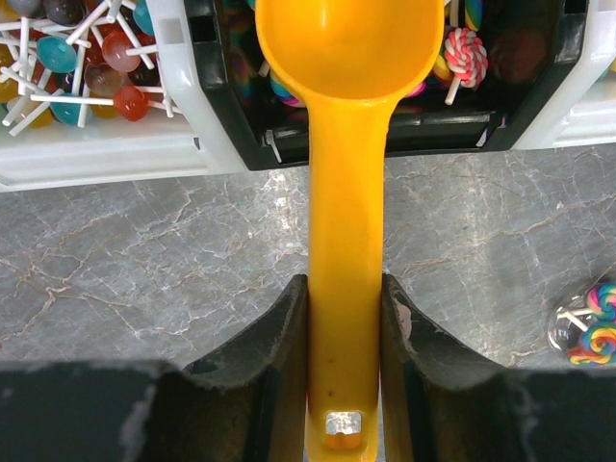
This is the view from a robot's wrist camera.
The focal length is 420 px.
<question>Distance of the point at (392,153) relative to the point at (448,188)?
Options: 0.028 metres | 0.055 metres</question>
<answer>0.055 metres</answer>
<question>The point at (392,153) — depth?
Options: 0.183 metres | 0.393 metres | 0.847 metres | 0.085 metres</question>
<answer>0.183 metres</answer>
<question>Calculate the distance from the point at (439,64) to the point at (4,399).
Options: 0.357 metres | 0.174 metres</question>
<answer>0.174 metres</answer>
<question>Tell me which of the point at (111,303) and the point at (276,327) is more distant from the lens.
Options: the point at (111,303) | the point at (276,327)</question>
<answer>the point at (111,303)</answer>
<question>Which is the far one, the point at (439,64) or the point at (4,399)?
Options: the point at (439,64) | the point at (4,399)</question>
<answer>the point at (439,64)</answer>
<question>Give me the depth of the point at (216,245).
Options: 0.447 metres | 0.241 metres</question>
<answer>0.241 metres</answer>
<question>Please tell me the depth of the point at (448,188) as seen from the camera.
Options: 0.136 metres | 0.220 metres | 0.084 metres</question>
<answer>0.220 metres</answer>
